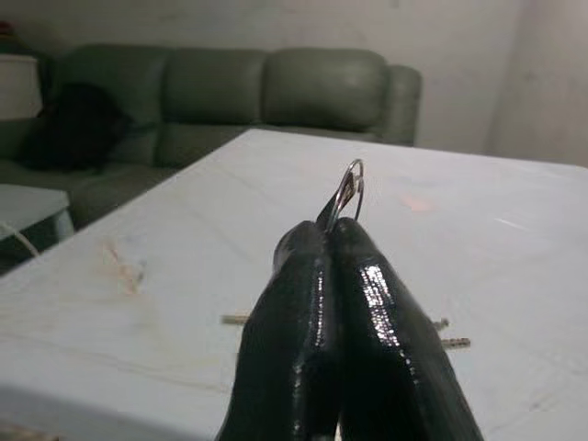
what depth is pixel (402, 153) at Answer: 86.1 cm
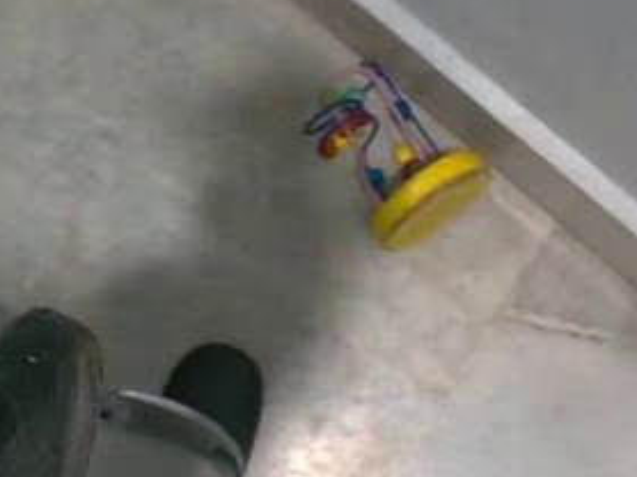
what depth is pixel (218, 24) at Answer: 66.4 cm
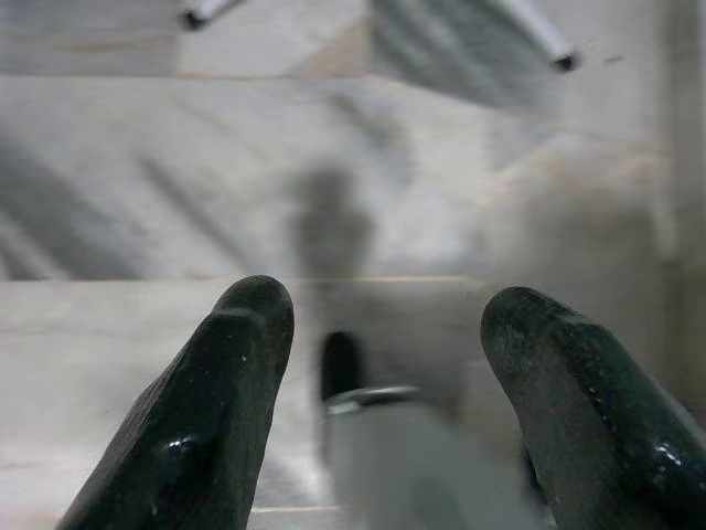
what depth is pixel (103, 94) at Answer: 74.9 cm
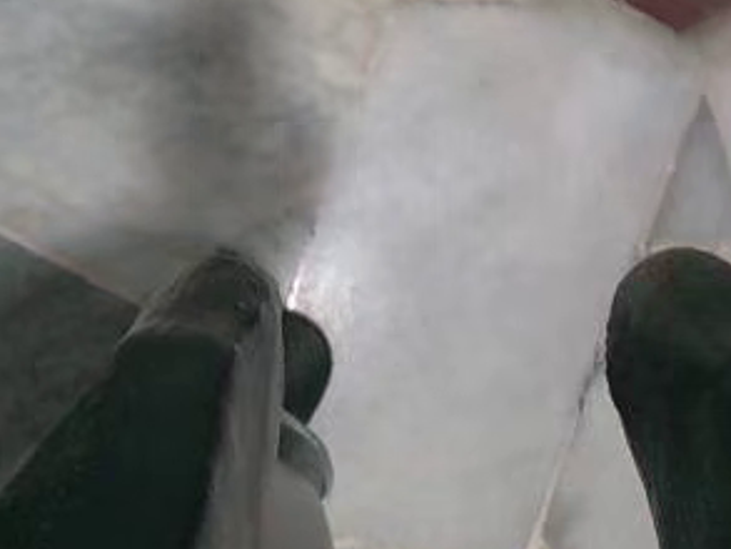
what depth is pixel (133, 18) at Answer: 62.8 cm
